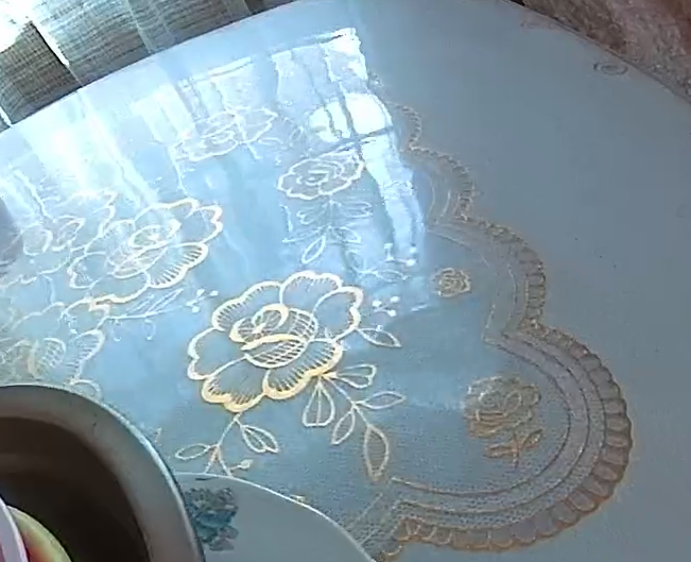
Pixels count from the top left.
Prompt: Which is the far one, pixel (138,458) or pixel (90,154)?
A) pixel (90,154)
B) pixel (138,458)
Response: A) pixel (90,154)

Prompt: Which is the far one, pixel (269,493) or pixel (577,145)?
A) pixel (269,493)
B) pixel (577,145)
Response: B) pixel (577,145)

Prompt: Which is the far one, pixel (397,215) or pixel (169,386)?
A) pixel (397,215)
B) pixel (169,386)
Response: A) pixel (397,215)

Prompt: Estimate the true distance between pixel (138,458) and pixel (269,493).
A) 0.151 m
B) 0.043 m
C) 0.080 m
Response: C) 0.080 m

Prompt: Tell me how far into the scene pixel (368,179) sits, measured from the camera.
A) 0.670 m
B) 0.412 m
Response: B) 0.412 m

